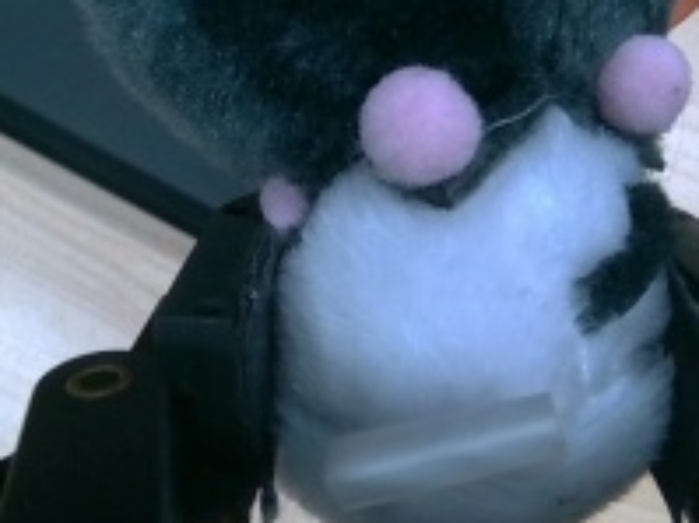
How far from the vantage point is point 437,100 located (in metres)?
0.072

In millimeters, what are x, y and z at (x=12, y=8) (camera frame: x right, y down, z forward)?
(-123, -93, 281)

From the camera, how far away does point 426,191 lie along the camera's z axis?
0.260 ft

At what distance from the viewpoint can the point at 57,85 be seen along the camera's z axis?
283 millimetres

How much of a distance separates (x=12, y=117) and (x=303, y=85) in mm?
236

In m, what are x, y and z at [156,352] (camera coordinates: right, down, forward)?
(-0.019, 0.009, 0.078)

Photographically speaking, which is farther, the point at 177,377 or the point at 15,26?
the point at 15,26

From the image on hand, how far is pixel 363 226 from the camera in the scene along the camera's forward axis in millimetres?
82

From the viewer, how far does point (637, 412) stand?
8.3 cm

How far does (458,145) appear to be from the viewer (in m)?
0.074

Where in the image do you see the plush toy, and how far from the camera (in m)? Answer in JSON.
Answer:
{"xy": [440, 135], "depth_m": 0.072}

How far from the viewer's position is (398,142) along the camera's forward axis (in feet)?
0.239

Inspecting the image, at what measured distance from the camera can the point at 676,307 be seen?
0.085 m

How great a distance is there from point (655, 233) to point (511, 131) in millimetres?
21

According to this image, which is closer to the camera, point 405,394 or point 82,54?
point 405,394

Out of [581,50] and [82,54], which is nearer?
[581,50]

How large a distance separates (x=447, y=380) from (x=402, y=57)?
34 millimetres

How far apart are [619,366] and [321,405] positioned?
33mm
